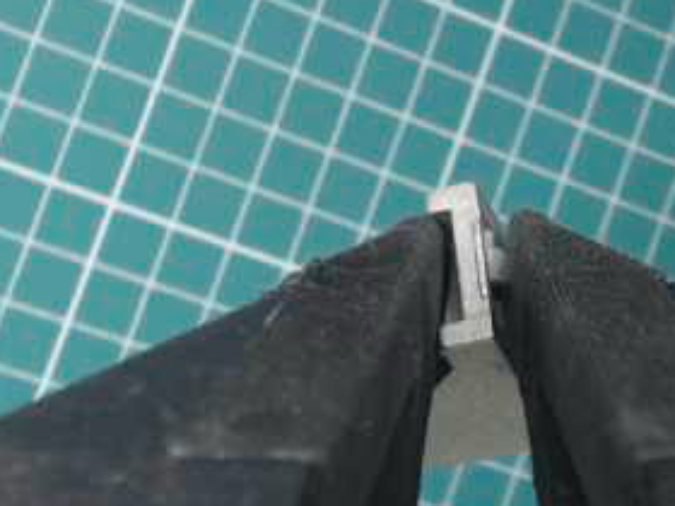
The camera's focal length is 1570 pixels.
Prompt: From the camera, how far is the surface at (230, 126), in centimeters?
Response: approximately 25.9 cm

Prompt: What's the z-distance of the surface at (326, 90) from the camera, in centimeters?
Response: approximately 26.2 cm

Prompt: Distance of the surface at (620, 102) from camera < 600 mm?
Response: yes

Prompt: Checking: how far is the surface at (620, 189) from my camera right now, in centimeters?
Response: approximately 27.5 cm

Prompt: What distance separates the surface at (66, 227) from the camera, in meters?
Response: approximately 0.255 m

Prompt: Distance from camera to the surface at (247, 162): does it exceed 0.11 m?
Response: yes

